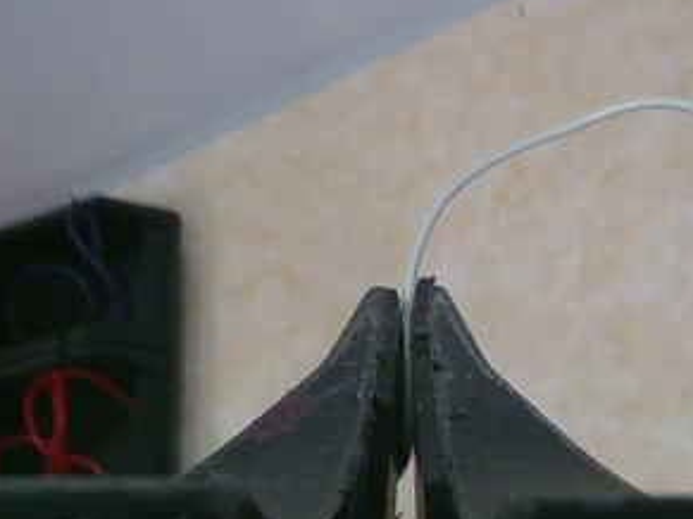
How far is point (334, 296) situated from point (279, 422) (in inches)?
23.20

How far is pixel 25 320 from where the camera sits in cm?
78.1

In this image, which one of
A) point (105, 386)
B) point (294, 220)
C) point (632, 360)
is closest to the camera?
point (632, 360)

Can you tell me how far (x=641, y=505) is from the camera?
3.4 cm

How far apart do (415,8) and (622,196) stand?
0.250 meters

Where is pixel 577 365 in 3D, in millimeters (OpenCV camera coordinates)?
(146, 66, 585)

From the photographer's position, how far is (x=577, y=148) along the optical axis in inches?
25.88

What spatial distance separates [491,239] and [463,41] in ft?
0.620

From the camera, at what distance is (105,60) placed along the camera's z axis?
73.5cm

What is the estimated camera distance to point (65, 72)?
0.738 m

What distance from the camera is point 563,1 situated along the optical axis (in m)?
0.724

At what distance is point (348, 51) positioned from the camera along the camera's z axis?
0.777 metres

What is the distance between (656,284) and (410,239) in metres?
0.180

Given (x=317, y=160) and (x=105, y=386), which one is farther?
(x=317, y=160)

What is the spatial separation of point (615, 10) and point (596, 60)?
50 millimetres

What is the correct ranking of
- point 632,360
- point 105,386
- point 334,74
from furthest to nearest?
point 334,74
point 105,386
point 632,360

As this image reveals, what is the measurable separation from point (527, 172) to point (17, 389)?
0.390 metres

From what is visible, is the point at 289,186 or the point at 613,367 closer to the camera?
the point at 613,367

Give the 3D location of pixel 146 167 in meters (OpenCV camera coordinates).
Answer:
(-0.171, -0.081, 0.824)

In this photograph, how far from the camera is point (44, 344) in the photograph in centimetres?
66.2

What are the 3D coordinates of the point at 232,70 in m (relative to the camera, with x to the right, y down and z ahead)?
(-0.093, -0.157, 0.772)

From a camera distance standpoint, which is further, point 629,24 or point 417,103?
point 417,103

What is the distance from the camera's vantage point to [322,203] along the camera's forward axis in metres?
0.727
